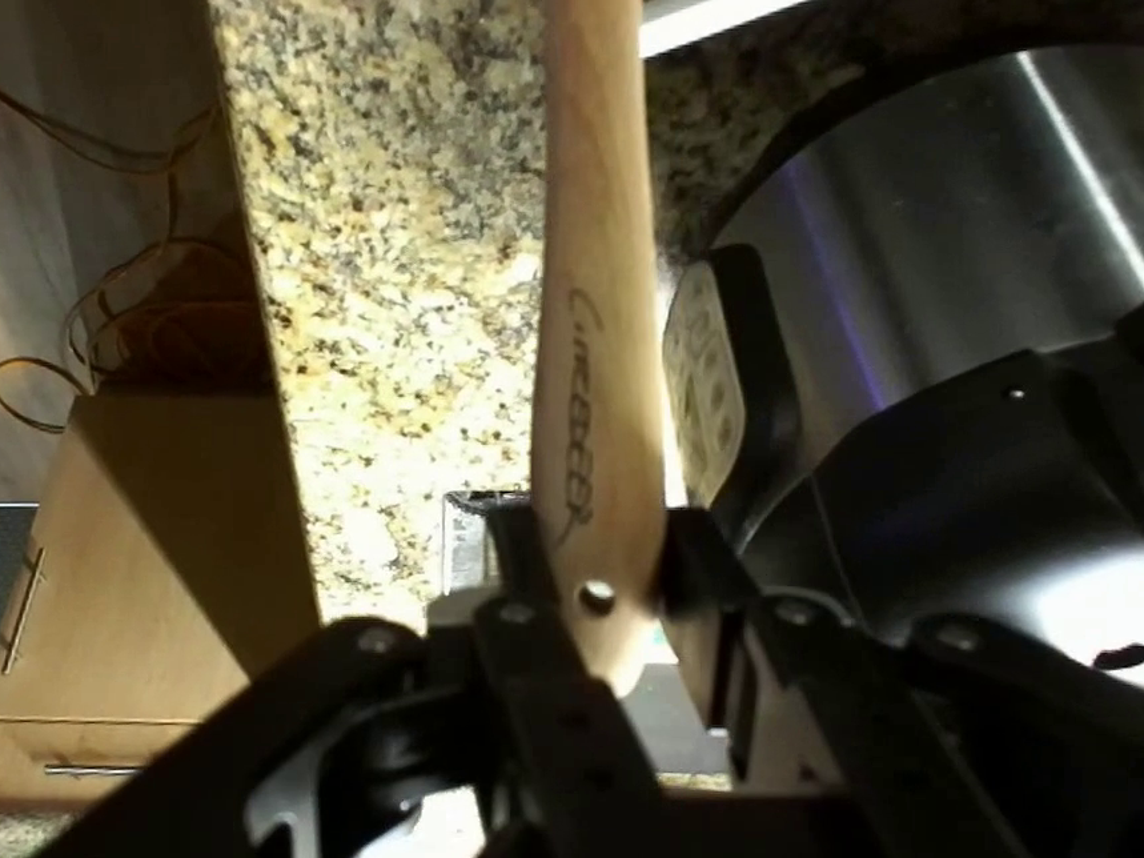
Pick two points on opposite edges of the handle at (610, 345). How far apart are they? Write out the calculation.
Physical size ≈ 2.0 cm
Endpoints: (538, 345), (658, 346)
Apparent size = sqrt((658 - 538)^2 + (346 - 345)^2) = 120 px
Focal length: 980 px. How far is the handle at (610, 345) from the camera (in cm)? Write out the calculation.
Depth = focal length * physical size / apparent size = 980 * 2.0 / 120 = 16.3 cm
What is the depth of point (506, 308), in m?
0.502
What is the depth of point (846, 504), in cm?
27.7
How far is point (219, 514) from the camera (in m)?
1.565
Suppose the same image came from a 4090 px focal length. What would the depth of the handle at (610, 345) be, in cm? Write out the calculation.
Depth = focal length * physical size / apparent size = 4090 * 2.0 / 120 = 68.2 cm
